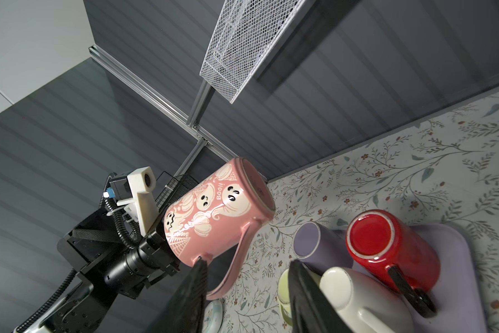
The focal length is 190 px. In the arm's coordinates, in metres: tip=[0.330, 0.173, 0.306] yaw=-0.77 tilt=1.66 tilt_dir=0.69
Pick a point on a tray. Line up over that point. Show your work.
Tray: pixel (454, 294)
Where the gripper would land: below the picture
Offset right in the picture ≈ 0.062 m
Offset up in the picture ≈ 0.095 m
Picture right, in the arm's axes = (cos(yaw), sin(yaw)) = (cos(-0.77), sin(-0.77)) = (0.718, -0.696)
Picture up, in the arm's axes = (-sin(yaw), cos(yaw)) = (0.696, 0.718)
Move = offset right · picture right + offset up · picture up = 0.062 · (0.718, -0.696) + 0.095 · (0.696, 0.718) = (0.111, 0.025) m
Goal = tip + move = (0.330, 0.173) + (0.111, 0.025) = (0.441, 0.198) m
Distance to move = √(0.111² + 0.025²) = 0.114 m
Lined up before moving (within 0.02 m)? 0.114 ≥ 0.02, so no
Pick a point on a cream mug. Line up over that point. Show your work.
Cream mug: pixel (373, 311)
Where the gripper would land: below the picture
Offset right in the picture ≈ -0.017 m
Offset up in the picture ≈ 0.085 m
Picture right, in the arm's axes = (cos(yaw), sin(yaw)) = (cos(-0.77), sin(-0.77)) = (0.718, -0.696)
Picture up, in the arm's axes = (-sin(yaw), cos(yaw)) = (0.696, 0.718)
Move = offset right · picture right + offset up · picture up = -0.017 · (0.718, -0.696) + 0.085 · (0.696, 0.718) = (0.047, 0.073) m
Goal = tip + move = (0.330, 0.173) + (0.047, 0.073) = (0.377, 0.246) m
Distance to move = √(0.047² + 0.073²) = 0.087 m
Lined up before moving (within 0.02 m)? 0.087 ≥ 0.02, so no
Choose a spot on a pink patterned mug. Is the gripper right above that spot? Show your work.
Pink patterned mug: pixel (218, 216)
Where the gripper would land: below the picture
Offset right in the picture ≈ -0.042 m
Offset up in the picture ≈ 0.090 m
Picture right, in the arm's axes = (cos(yaw), sin(yaw)) = (cos(-0.77), sin(-0.77)) = (0.718, -0.696)
Picture up, in the arm's axes = (-sin(yaw), cos(yaw)) = (0.696, 0.718)
Move = offset right · picture right + offset up · picture up = -0.042 · (0.718, -0.696) + 0.090 · (0.696, 0.718) = (0.032, 0.094) m
Goal = tip + move = (0.330, 0.173) + (0.032, 0.094) = (0.362, 0.267) m
Distance to move = √(0.032² + 0.094²) = 0.099 m
Lined up (within 0.02 m)? 0.099 ≥ 0.02, so no
